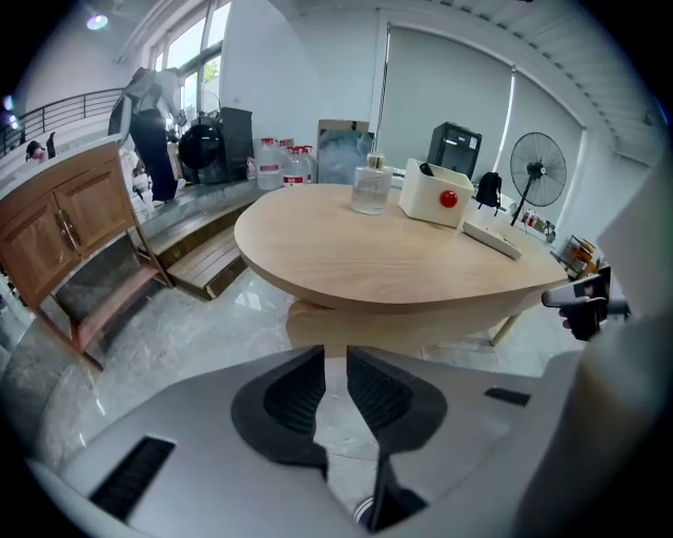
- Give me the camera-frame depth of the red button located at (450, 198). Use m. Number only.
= 0.22
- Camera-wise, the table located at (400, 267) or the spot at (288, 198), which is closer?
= table located at (400, 267)
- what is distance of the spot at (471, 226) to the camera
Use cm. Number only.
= 24
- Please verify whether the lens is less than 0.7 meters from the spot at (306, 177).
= nope
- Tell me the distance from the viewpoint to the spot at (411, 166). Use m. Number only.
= 0.26
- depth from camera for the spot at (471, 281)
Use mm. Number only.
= 143
